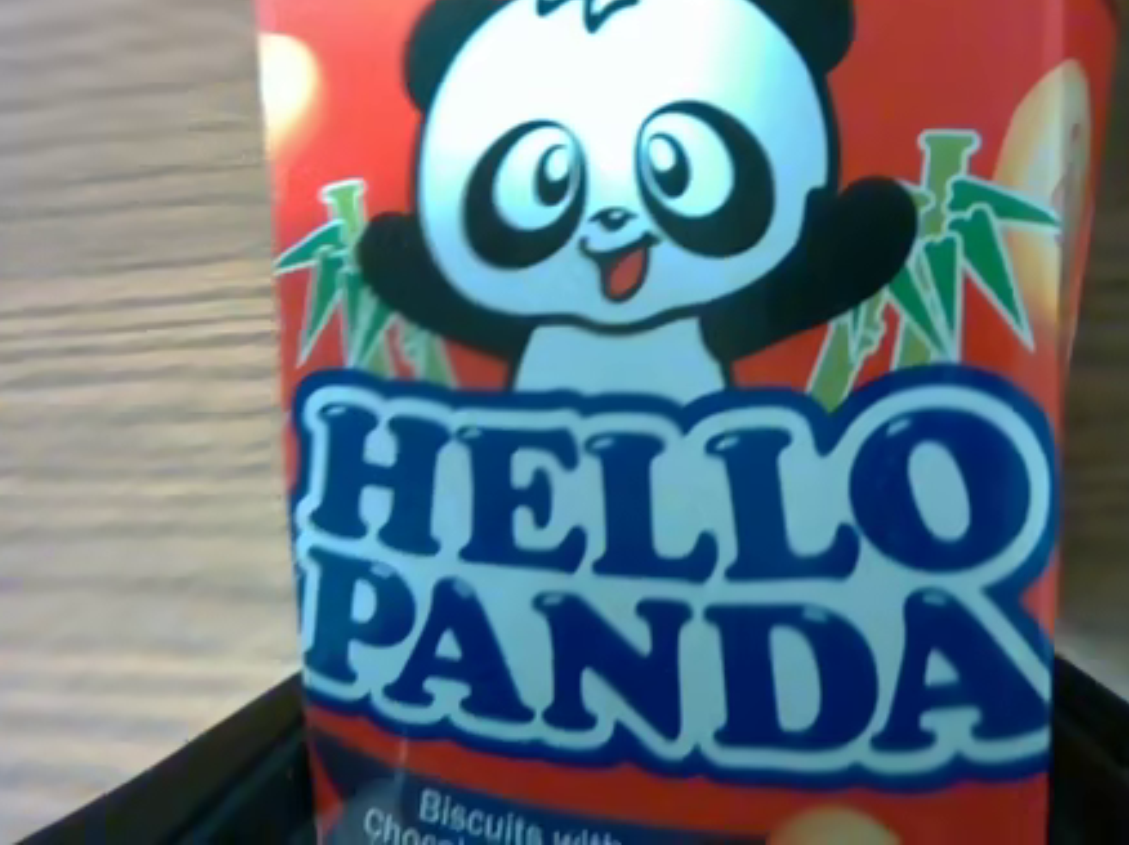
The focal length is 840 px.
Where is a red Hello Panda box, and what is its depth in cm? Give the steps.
Position in the image: (671, 359)
Edge pixels: (282, 381), (1060, 381)
Size in the image = 1060 − 282 = 778 px
Physical size ≈ 6.2 cm
Distance = focal length × physical size / size in the image = 840 × 6.2 / 778 = 6.7 cm
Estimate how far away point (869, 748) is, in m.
0.06
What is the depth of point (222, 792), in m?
0.06
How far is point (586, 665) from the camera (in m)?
0.06
